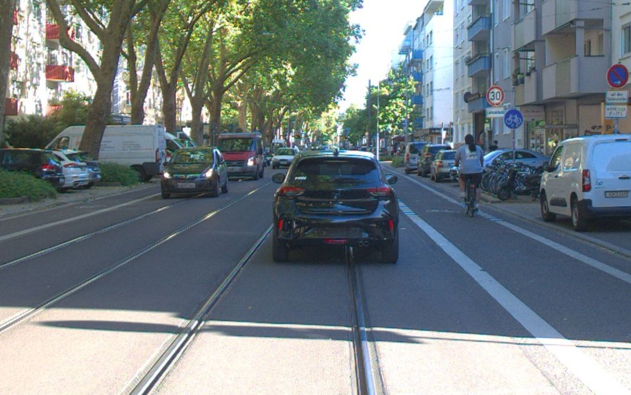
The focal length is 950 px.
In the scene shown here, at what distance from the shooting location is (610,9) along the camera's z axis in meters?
36.6

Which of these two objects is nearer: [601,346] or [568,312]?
[601,346]

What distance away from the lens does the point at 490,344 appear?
747 centimetres

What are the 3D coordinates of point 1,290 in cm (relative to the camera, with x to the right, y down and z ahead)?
(-340, 96, 1057)

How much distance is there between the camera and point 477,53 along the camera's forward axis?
6783 centimetres

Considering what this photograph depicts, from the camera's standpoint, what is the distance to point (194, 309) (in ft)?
29.9

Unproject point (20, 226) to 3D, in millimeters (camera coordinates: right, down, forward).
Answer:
(-6001, 549, 19765)

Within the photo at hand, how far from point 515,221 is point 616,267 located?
7815 millimetres

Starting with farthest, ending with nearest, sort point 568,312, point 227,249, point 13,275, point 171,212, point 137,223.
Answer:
1. point 171,212
2. point 137,223
3. point 227,249
4. point 13,275
5. point 568,312

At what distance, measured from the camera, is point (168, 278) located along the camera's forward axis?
11.0 meters

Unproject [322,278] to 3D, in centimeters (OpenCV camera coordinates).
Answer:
(9, 89, 1113)

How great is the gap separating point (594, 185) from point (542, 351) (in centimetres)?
1113

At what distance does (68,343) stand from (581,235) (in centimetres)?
1195

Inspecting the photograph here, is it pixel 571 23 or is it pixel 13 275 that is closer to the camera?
pixel 13 275

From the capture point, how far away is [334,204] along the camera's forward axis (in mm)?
11707

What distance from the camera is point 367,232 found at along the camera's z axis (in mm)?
11952

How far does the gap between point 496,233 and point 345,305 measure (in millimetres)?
8596

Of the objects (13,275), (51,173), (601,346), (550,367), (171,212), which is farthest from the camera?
(51,173)

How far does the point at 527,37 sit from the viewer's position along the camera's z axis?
150 feet

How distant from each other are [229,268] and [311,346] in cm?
484

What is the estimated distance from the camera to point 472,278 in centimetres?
1138

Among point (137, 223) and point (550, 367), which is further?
point (137, 223)

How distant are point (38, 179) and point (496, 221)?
15216 millimetres
